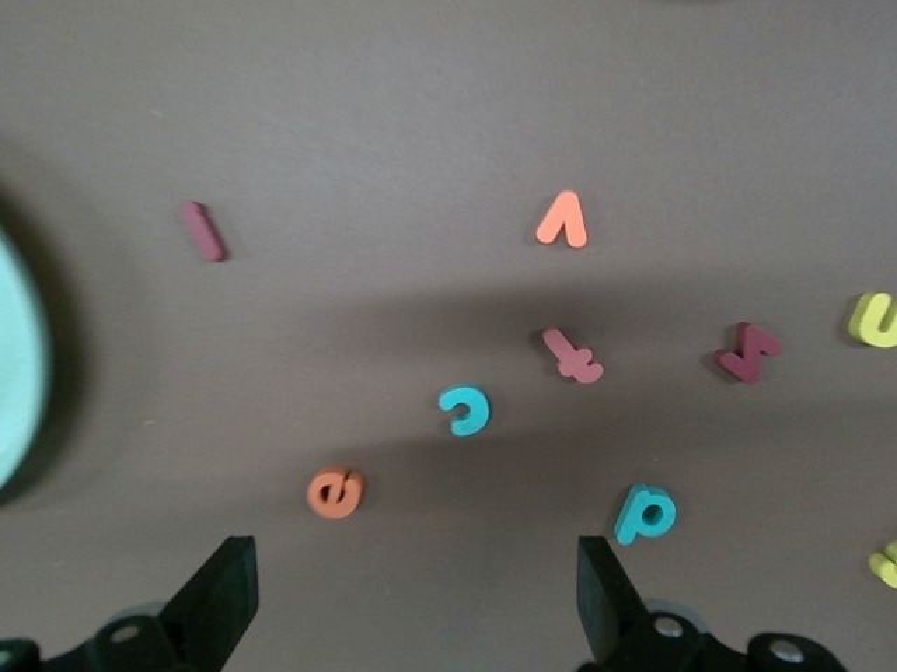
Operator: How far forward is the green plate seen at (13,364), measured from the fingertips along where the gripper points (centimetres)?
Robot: 8.8
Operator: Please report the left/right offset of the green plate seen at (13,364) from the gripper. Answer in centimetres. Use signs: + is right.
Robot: -19.3
